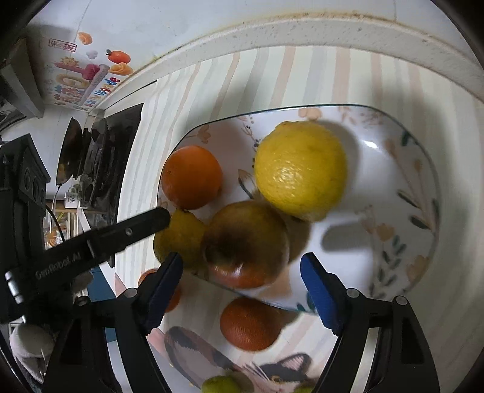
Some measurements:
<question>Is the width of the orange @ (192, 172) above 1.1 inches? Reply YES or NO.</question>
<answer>YES</answer>
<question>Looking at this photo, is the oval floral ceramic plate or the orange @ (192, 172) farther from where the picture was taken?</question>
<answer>The orange, by depth.</answer>
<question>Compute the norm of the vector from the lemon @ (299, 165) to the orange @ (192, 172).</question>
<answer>Somewhere around 3.7 inches.</answer>
